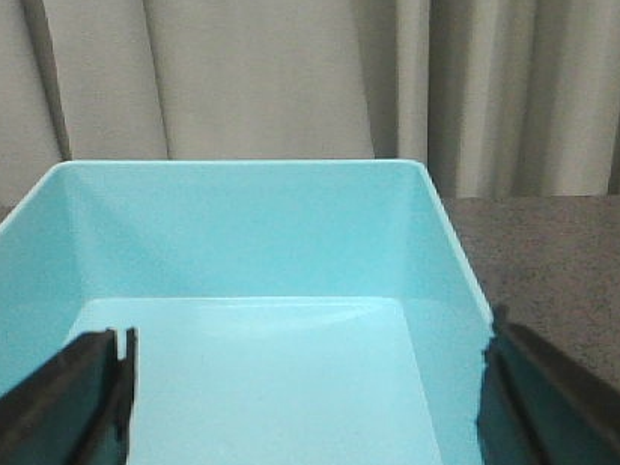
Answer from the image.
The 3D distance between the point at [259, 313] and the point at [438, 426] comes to 160 mm.
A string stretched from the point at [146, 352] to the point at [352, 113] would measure 298 mm.
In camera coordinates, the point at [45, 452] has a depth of 86 mm.
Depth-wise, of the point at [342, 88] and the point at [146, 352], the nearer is the point at [146, 352].
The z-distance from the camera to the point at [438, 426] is 383 mm.
